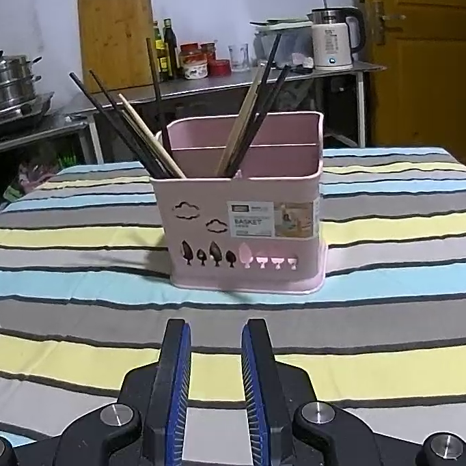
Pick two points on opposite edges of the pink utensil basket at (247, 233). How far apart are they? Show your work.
Real span ≈ 13.9 cm
Edge pixels: (158, 207), (319, 202)
Apparent span = sqrt((319 - 158)^2 + (207 - 202)^2) = 161 px
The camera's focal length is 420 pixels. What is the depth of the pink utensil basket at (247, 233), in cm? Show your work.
Distance from the camera = focal length * real span / apparent span = 420 * 13.9 / 161 = 36.3 cm
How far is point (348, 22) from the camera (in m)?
1.364
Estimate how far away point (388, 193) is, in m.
0.501
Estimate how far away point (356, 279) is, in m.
0.365
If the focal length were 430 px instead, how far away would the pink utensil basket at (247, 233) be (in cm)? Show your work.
Distance from the camera = focal length * real span / apparent span = 430 * 13.9 / 161 = 37.1 cm
